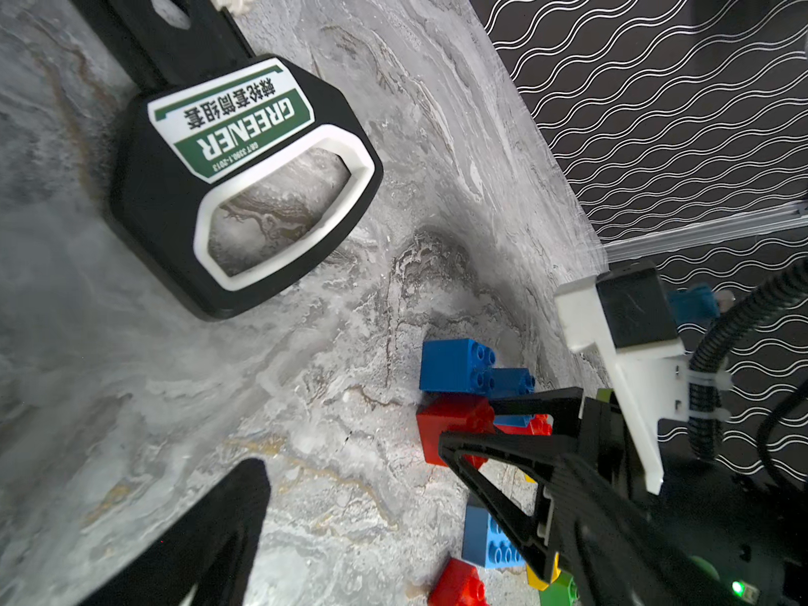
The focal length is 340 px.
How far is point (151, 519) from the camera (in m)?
0.115
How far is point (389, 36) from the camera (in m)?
0.267
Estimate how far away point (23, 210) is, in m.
0.102
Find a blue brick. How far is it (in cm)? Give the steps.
Location: (457, 360)
Edge pixels: (421, 364), (490, 367)
Size in pixels = sqrt((490 - 421)^2 + (367 - 364)^2) = 69 px
Real size ≈ 4.6 cm
Depth = focal length * real size / size in pixels = 340 * 4.6 / 69 = 22.7 cm
